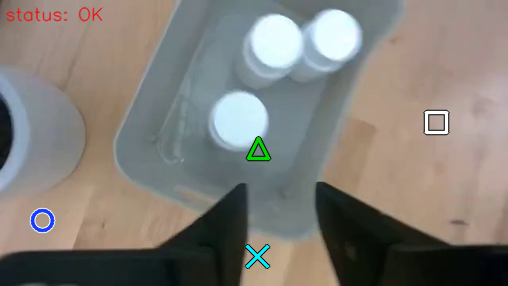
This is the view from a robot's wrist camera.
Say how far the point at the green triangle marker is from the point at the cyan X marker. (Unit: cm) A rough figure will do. ~10 cm.
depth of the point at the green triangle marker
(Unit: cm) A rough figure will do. ~24 cm.
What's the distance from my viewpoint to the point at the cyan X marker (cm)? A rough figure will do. ~24 cm.
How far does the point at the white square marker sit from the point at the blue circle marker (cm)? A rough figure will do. ~39 cm.
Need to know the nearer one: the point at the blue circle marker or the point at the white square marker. The point at the blue circle marker.
